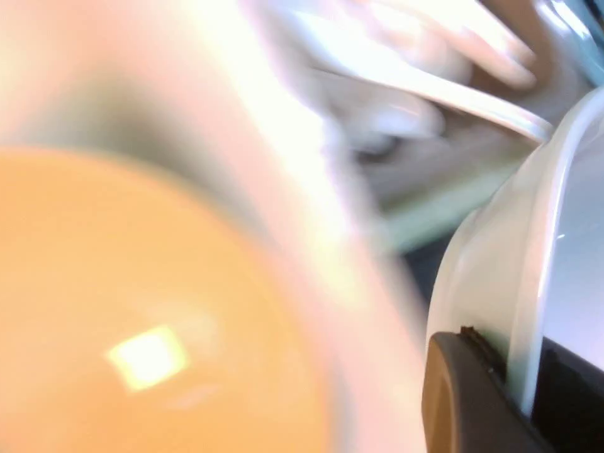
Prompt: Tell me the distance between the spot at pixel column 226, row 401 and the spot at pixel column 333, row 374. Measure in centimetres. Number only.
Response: 5.4

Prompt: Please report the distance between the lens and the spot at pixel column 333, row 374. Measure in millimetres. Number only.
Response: 273

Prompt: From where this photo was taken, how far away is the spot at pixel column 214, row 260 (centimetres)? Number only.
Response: 26.5

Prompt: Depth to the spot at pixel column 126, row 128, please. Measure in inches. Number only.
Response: 12.2

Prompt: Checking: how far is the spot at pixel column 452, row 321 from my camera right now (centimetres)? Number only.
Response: 13.6

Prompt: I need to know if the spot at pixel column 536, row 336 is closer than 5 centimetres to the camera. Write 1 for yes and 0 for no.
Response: 0

